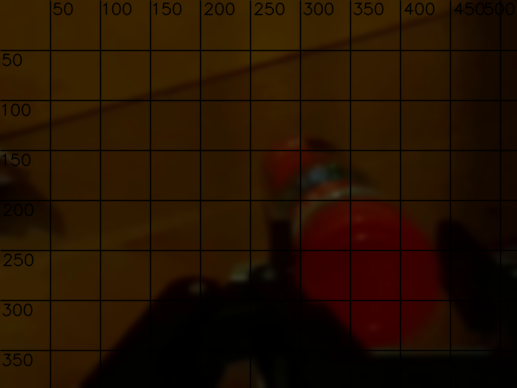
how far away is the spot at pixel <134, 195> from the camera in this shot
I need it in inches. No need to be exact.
Somewhere near 11 inches.
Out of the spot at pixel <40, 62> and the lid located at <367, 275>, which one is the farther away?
The spot at pixel <40, 62> is the more distant one.
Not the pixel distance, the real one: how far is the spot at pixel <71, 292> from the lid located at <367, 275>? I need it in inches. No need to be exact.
It's about 9 inches.
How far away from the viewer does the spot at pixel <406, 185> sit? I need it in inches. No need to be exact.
Looks like 12 inches.
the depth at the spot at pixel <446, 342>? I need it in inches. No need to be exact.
13 inches from the camera.
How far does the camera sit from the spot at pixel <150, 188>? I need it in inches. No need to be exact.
11 inches from the camera.
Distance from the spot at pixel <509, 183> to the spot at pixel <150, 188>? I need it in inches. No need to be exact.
Looks like 9 inches.
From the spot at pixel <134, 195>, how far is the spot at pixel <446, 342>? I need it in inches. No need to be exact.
Close to 10 inches.
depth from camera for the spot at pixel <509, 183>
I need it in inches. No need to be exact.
It's about 12 inches away.
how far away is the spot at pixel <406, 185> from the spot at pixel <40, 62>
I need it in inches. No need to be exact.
It's about 9 inches.
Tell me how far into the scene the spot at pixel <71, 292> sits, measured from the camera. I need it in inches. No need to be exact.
The depth is 12 inches.
